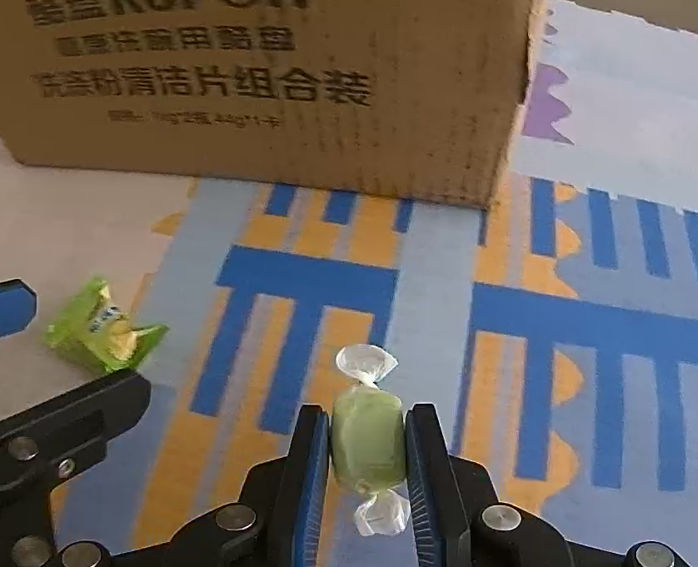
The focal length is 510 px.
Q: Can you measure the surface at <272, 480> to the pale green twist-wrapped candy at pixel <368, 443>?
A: 30 millimetres
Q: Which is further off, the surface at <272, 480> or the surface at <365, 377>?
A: The surface at <365, 377>
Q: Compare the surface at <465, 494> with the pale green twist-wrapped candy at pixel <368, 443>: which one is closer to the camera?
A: The surface at <465, 494>
